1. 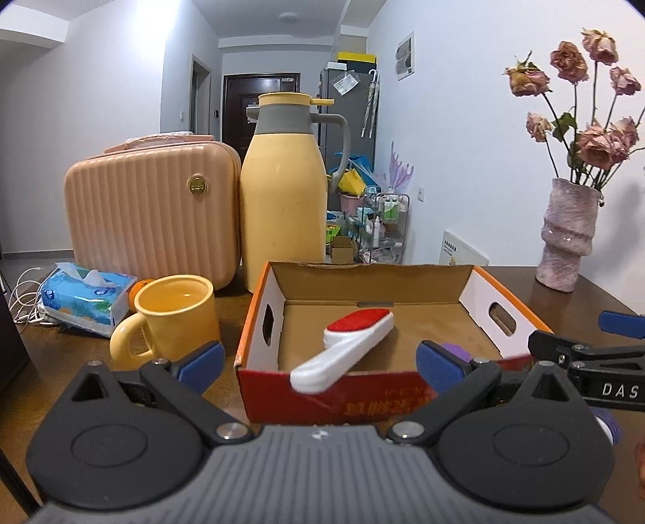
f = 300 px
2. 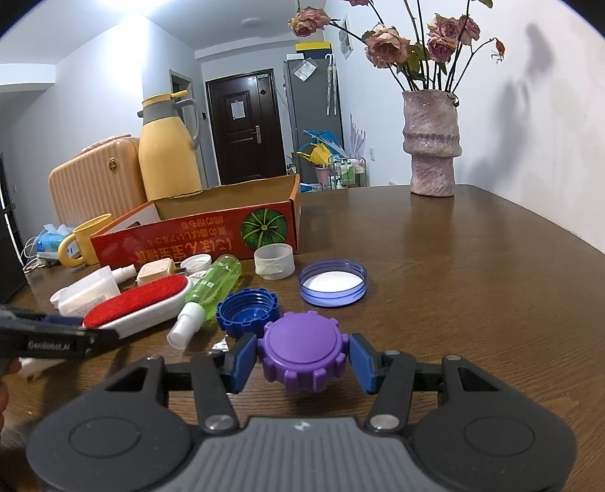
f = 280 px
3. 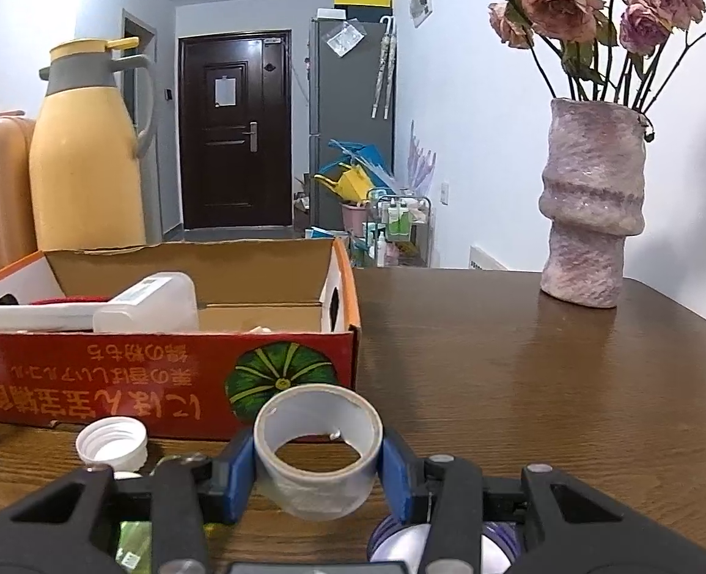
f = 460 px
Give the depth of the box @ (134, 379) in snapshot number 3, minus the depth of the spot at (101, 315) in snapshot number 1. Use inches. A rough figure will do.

-4

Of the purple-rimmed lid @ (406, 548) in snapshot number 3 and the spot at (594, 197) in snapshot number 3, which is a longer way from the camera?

spot at (594, 197) in snapshot number 3

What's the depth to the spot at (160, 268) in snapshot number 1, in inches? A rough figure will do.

17

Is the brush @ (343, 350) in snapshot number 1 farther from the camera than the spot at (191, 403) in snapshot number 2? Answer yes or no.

Yes

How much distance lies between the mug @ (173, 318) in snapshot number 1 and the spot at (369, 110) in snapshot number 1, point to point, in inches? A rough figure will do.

118

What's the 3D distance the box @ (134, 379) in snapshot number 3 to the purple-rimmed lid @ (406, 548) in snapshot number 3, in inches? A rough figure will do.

7

